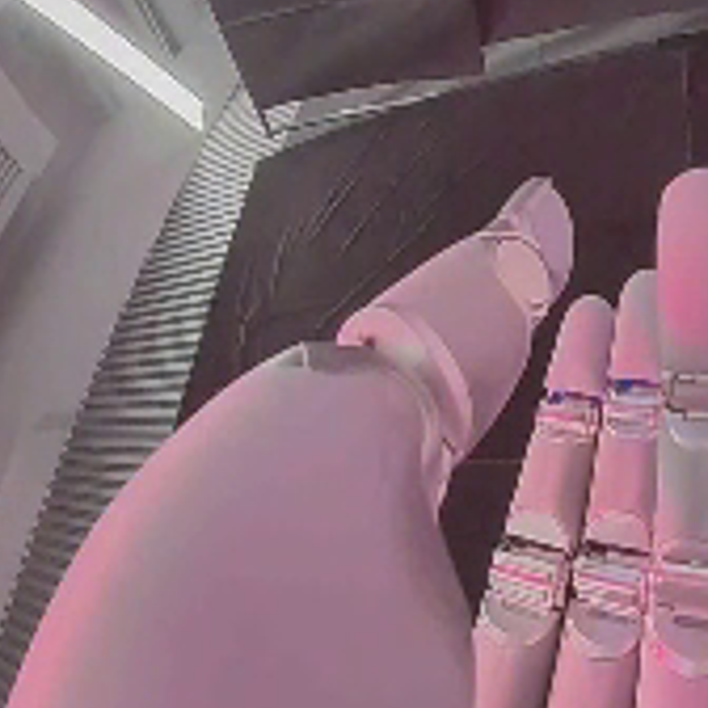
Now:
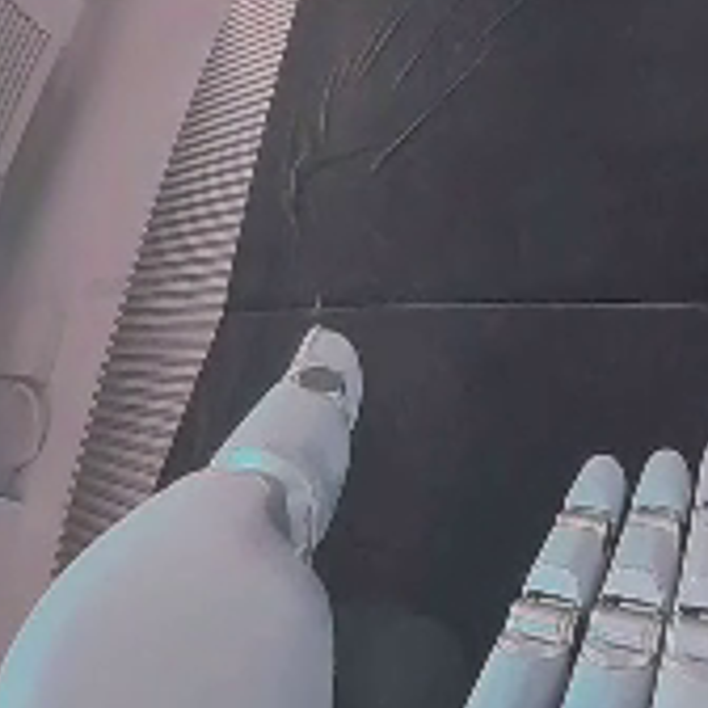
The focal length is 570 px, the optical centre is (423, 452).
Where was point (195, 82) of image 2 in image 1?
[155, 234]
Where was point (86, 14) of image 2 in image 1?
[58, 154]
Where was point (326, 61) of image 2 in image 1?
[278, 224]
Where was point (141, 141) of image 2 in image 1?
[98, 285]
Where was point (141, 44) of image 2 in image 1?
[106, 191]
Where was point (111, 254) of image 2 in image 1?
[61, 393]
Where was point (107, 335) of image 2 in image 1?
[51, 471]
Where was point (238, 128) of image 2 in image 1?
[191, 282]
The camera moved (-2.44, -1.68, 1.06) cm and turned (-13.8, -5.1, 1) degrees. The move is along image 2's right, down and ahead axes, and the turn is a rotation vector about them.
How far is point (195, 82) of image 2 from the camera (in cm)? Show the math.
In image 1: (155, 234)
Lens distortion: too large to triangulate
Depth ~ 140.1 cm
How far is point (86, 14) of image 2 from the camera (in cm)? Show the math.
In image 1: (58, 154)
Lens distortion: too large to triangulate
Depth ~ 154.0 cm
